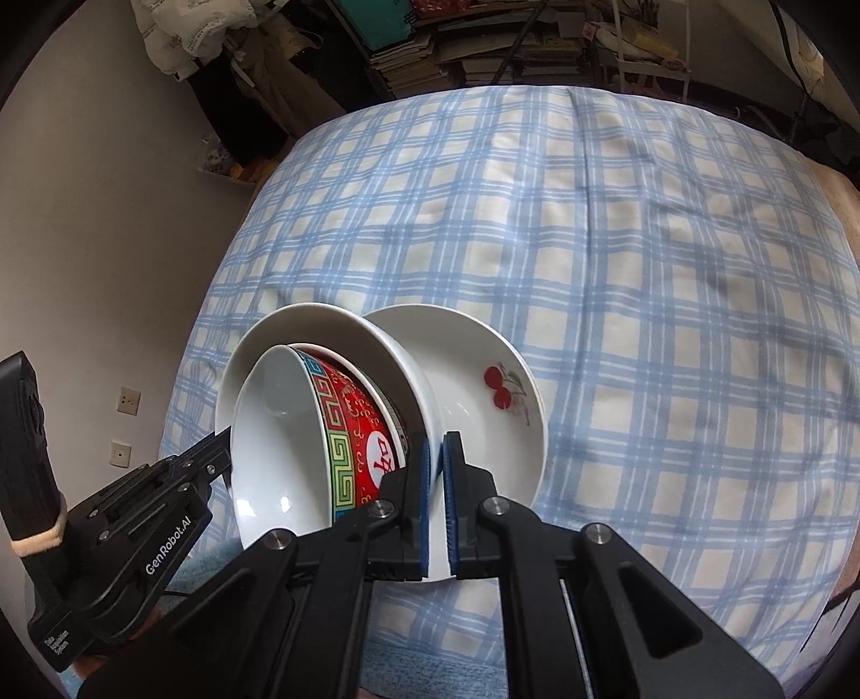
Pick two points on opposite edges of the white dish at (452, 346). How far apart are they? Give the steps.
Physical size ≈ 13.2 cm
Edge pixels: (420, 304), (541, 478)
Size in pixels = √((541 - 420)² + (478 - 304)²) = 212 px
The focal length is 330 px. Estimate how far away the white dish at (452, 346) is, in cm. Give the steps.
Distance = focal length · physical size / size in pixels = 330 · 13.2 / 212 = 20.5 cm
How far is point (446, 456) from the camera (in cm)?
10.9
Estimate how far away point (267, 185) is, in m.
0.48
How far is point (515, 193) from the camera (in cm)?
26.0
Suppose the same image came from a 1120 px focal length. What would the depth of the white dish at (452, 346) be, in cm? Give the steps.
Distance = focal length · physical size / size in pixels = 1120 · 13.2 / 212 = 69.7 cm
